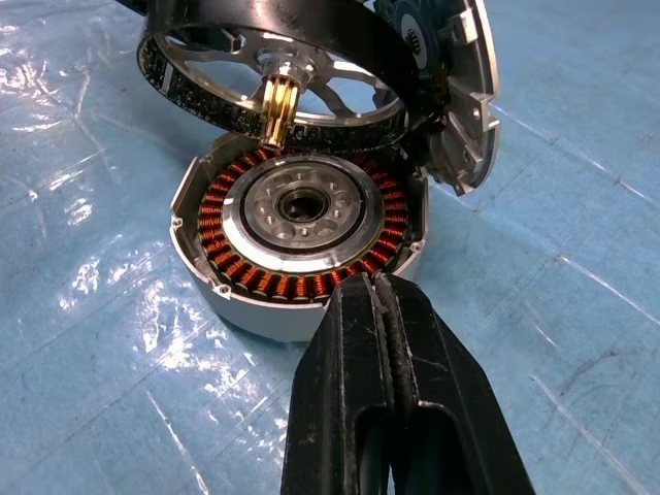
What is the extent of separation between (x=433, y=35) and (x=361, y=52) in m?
0.022

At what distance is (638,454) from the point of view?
12.9cm

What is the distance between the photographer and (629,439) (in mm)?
131

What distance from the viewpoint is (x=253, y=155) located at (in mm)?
167

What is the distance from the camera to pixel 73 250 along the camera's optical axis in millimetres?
177

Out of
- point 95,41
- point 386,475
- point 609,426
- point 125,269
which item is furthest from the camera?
point 95,41

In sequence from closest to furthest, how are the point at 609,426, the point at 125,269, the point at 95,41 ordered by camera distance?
the point at 609,426
the point at 125,269
the point at 95,41

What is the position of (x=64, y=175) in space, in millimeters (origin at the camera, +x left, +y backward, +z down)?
(133, -204, -37)

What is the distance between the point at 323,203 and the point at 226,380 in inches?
2.86

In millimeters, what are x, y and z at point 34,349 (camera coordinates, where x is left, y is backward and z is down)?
(110, -151, 38)

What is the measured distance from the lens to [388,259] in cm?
13.6

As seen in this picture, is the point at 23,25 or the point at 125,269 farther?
the point at 23,25

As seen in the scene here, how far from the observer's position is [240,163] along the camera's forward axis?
0.163 m

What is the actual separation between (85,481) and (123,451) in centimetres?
1.3

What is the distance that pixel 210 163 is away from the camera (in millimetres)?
157

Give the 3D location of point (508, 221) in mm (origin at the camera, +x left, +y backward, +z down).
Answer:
(-83, -182, -12)

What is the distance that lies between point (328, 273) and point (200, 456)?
0.235ft

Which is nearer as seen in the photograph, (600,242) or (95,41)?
(600,242)

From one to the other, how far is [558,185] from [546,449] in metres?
0.124

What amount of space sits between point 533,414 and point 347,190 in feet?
0.331

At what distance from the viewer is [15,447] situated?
132mm

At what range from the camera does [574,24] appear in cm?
29.5

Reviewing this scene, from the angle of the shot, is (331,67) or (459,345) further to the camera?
(331,67)
